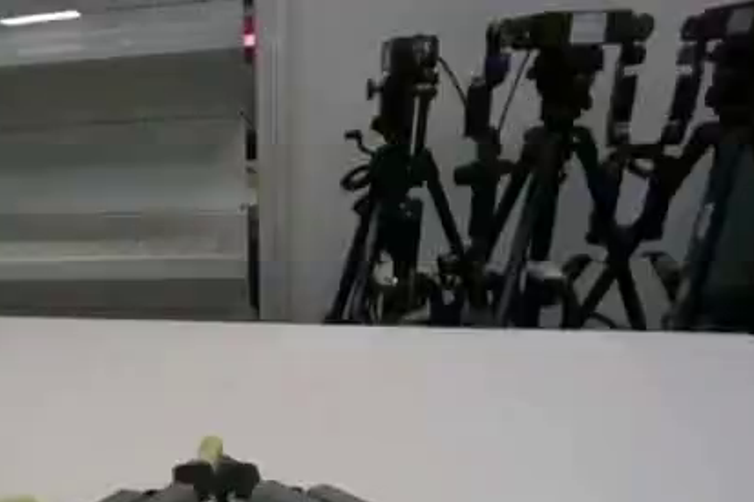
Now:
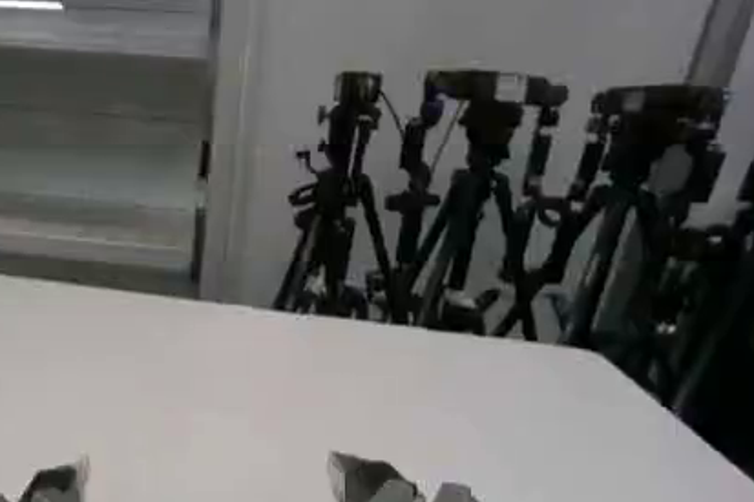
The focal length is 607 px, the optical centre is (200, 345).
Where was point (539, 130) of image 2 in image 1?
[622, 71]
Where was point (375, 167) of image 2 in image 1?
[437, 139]
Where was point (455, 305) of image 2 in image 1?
[539, 278]
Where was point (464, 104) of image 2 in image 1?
[533, 55]
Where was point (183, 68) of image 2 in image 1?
[213, 60]
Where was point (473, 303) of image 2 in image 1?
[560, 273]
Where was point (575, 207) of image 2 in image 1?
[670, 151]
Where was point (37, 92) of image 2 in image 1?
[65, 107]
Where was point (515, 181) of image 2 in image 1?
[599, 132]
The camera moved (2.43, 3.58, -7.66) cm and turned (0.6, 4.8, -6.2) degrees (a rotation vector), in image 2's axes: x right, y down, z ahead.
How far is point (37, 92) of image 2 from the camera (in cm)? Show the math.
Same point in image 1: (65, 107)
Lens distortion: small
With the camera's turn undone = (65, 107) rotated by (-0.6, -4.8, 6.2) degrees = (38, 93)
Shift in x = 38 - 37 = 1 px, too small to triangulate
Depth by eye ≈ 140.4 cm
